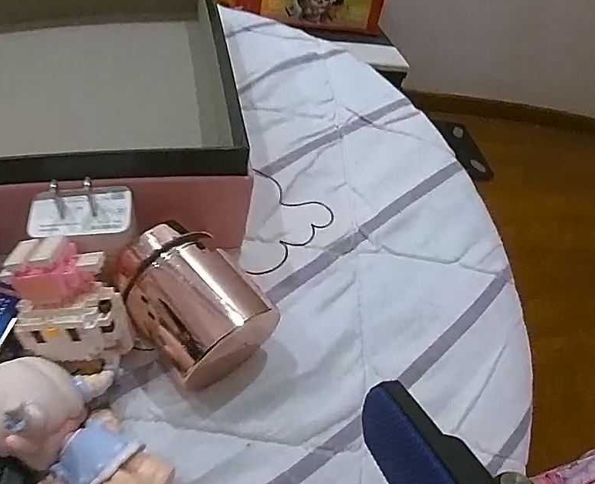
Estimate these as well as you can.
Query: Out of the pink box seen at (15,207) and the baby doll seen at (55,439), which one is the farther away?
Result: pink box
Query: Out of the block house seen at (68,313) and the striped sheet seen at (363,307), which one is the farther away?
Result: striped sheet
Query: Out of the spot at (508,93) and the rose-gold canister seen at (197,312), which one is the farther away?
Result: spot at (508,93)
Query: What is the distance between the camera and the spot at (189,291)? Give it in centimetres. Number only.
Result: 16.1
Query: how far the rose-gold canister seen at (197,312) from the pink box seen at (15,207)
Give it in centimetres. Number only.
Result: 8.9
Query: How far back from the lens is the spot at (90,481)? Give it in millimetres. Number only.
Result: 127
